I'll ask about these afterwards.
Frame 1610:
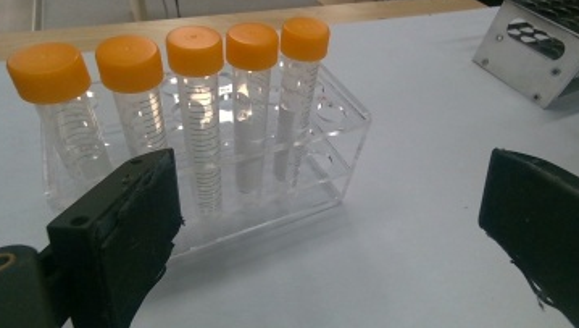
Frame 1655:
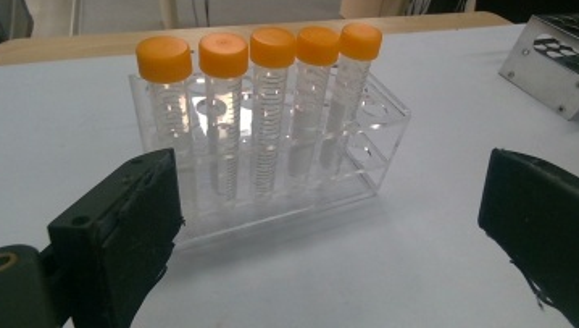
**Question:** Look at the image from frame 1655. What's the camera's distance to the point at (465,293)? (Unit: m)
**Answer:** about 0.21 meters

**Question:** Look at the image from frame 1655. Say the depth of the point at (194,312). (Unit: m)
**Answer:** about 0.18 meters

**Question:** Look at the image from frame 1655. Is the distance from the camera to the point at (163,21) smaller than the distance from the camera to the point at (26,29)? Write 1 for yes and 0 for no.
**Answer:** 0

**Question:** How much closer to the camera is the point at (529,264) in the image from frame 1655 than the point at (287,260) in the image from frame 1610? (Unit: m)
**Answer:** 0.12 meters

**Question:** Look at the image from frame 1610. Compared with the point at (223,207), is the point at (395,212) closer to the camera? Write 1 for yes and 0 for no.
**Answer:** 0

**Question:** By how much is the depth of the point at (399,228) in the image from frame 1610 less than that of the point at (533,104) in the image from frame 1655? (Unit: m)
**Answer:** 0.16 meters

